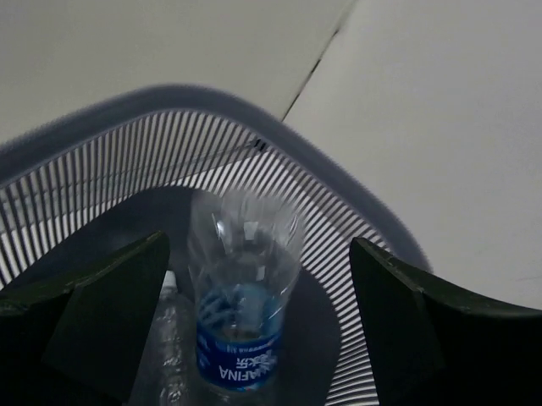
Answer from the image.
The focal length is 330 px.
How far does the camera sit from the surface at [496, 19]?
About 41.7cm.
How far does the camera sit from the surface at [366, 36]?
About 53.8cm.
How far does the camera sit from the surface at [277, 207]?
About 30.3cm.
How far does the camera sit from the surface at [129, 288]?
About 11.1cm.
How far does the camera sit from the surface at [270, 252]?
About 30.3cm.
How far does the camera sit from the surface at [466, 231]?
About 51.6cm.
